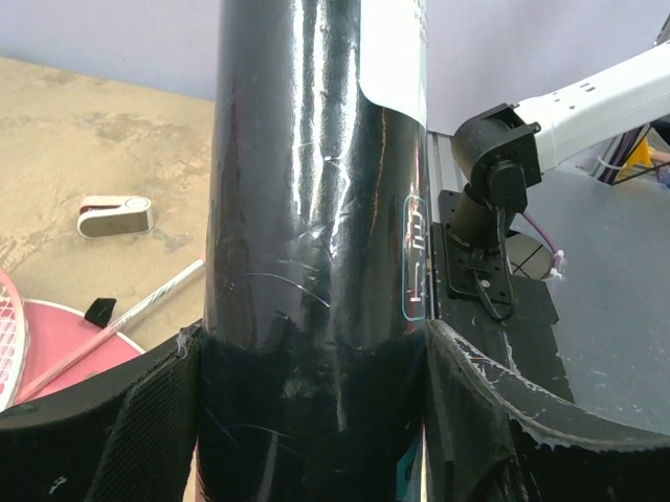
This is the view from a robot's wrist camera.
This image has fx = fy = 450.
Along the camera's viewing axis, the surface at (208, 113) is 68.3 centimeters out.
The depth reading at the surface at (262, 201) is 10.7 centimeters.
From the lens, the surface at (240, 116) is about 11.2 centimeters away.
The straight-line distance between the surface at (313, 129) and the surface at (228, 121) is 2.4 centimeters.
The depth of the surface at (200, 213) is 48.9 centimeters.
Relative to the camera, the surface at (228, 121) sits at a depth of 11.5 centimeters.
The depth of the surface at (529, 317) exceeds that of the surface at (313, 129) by 32.7 centimeters.
